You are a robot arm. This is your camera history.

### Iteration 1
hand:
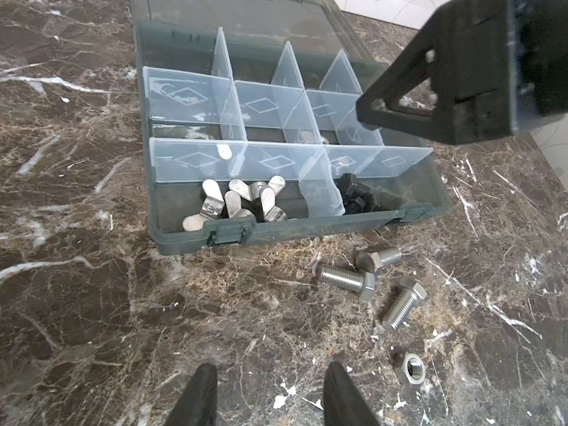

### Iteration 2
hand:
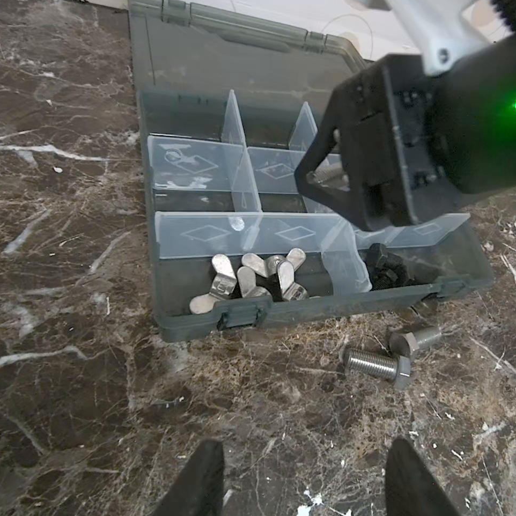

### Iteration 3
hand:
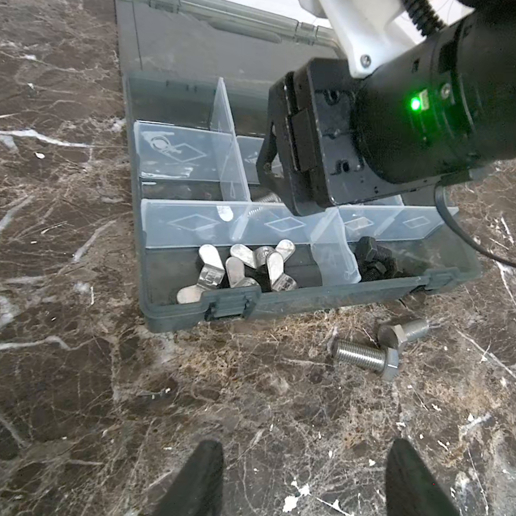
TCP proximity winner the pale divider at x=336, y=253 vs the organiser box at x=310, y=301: the organiser box
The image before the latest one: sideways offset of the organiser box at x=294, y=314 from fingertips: left: 0.6 cm
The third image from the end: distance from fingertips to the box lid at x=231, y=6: 43.4 cm
